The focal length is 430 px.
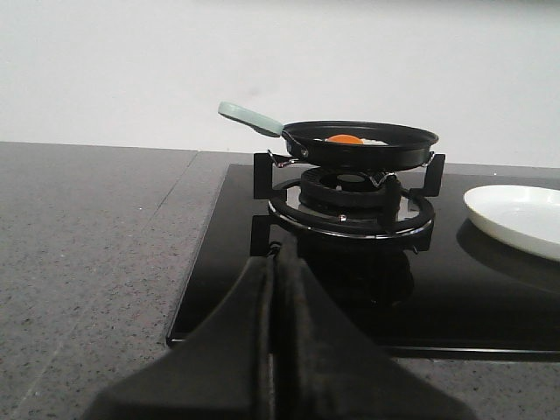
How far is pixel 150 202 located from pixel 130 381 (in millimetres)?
436

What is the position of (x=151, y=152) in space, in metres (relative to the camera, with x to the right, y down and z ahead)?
(-0.205, -0.063, 0.689)

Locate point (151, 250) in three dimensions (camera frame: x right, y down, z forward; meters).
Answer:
(-0.110, 0.050, 0.369)

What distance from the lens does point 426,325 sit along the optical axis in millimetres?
281

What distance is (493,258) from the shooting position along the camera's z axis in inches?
14.98

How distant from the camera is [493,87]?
70.1 cm

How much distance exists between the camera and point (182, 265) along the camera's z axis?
0.347m

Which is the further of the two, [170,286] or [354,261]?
[354,261]

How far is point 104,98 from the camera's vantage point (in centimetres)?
69.1

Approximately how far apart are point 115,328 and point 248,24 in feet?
1.715

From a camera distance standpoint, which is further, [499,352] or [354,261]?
[354,261]

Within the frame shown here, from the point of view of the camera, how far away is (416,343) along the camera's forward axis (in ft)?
0.864

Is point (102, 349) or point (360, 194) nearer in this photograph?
point (102, 349)

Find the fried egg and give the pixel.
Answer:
[347,137]

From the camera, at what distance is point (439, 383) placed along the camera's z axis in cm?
23.6

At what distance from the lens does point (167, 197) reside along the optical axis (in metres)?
0.497

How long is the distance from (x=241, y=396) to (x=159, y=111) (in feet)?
2.259

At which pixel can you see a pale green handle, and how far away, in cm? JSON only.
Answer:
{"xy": [249, 116], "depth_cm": 37.5}

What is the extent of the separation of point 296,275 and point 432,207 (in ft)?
1.307
